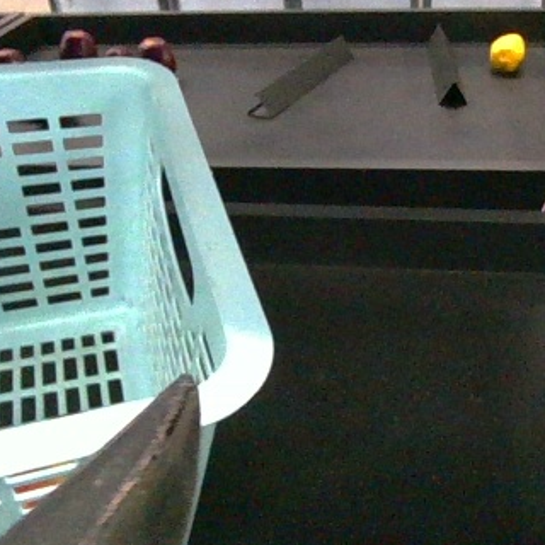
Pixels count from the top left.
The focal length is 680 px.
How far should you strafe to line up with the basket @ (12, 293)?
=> 246 millimetres left
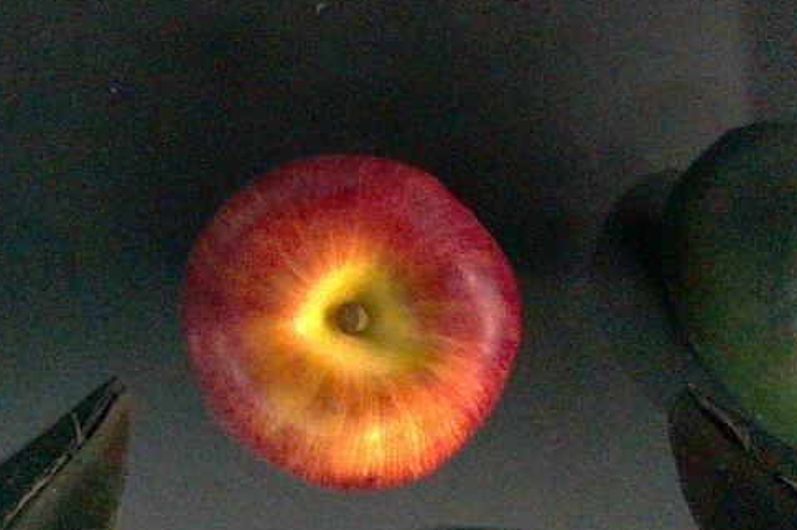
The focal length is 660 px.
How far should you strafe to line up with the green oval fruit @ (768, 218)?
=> 97 millimetres right
